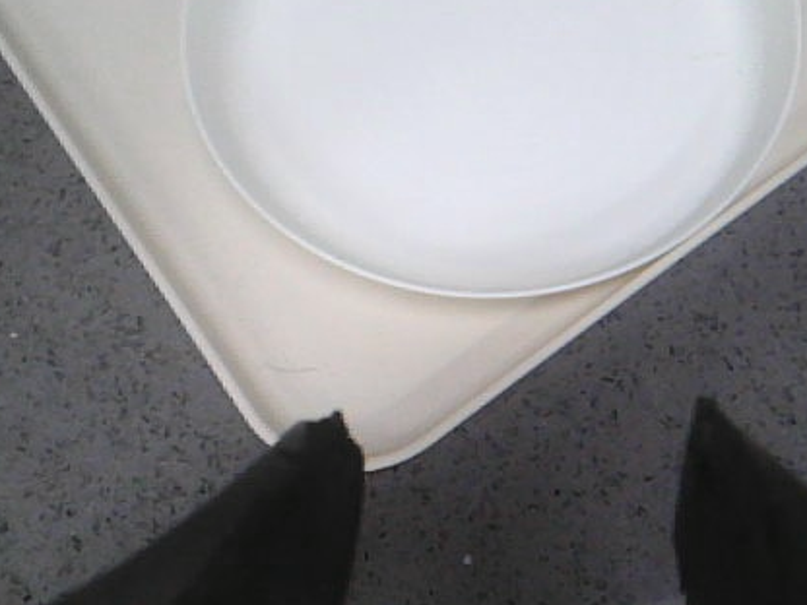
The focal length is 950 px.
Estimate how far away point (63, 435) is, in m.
0.26
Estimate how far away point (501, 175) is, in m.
0.29
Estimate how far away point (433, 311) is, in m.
0.28
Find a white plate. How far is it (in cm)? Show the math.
Position in the image: (489, 72)
Endpoints: (185, 73), (794, 73)
Apparent span = 794 - 185 = 609 px
True span: about 18.4 cm
Distance = focal length * true span / apparent span = 950 * 18.4 / 609 = 28.7 cm
